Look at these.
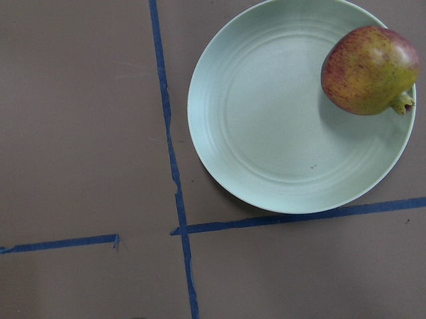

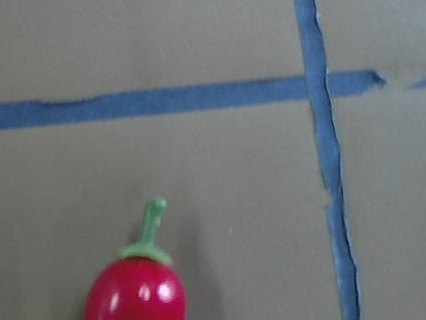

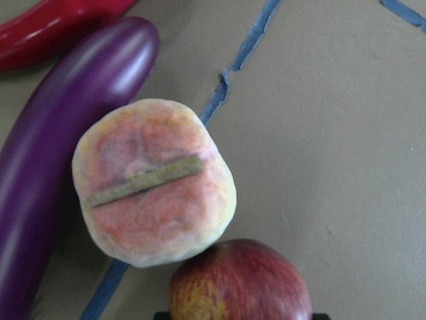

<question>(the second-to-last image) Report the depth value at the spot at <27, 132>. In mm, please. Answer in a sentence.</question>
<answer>The camera is 192 mm from the spot at <27, 132>.</answer>
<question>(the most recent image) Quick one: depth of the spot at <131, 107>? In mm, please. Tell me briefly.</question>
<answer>Somewhere near 137 mm.</answer>
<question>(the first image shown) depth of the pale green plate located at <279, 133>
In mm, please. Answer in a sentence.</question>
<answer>I'd estimate 346 mm.</answer>
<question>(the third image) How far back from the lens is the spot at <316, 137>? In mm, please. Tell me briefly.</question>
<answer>About 207 mm from the camera.</answer>
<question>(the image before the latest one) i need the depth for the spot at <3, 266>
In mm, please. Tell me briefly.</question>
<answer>About 187 mm from the camera.</answer>
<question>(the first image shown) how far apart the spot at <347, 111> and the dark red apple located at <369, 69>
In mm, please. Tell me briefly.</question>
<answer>Roughly 45 mm.</answer>
